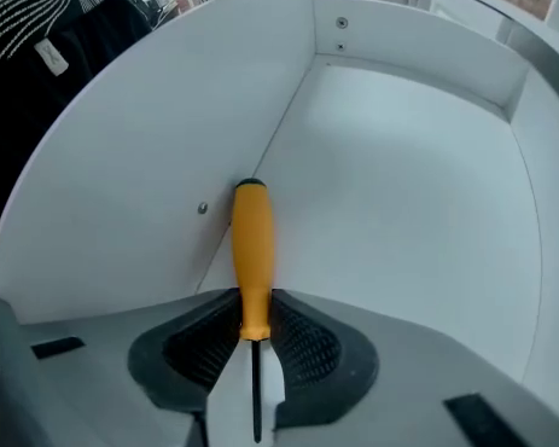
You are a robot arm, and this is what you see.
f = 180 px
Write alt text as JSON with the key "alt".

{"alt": "Gripper holding a yellow-handled screwdriver inside a white drawer"}

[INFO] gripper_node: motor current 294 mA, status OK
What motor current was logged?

294 mA

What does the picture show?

A robot gripper holds a screwdriver with a yellow-orange handle over an otherwise empty white drawer.

Depth of the bare drawer floor at (406, 176) from the viewer? Tell me briefly.

Roughly 5.2 inches.

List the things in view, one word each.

Screwdriver, gripper, drawer, screws, fabric

What's the camera's distance to the spot at pixel (307, 160)? Tell me briefly.

It's about 5.8 inches away.

Let me know the depth of the spot at pixel (330, 183). Tell me briefly.

5.4 inches, roughly.

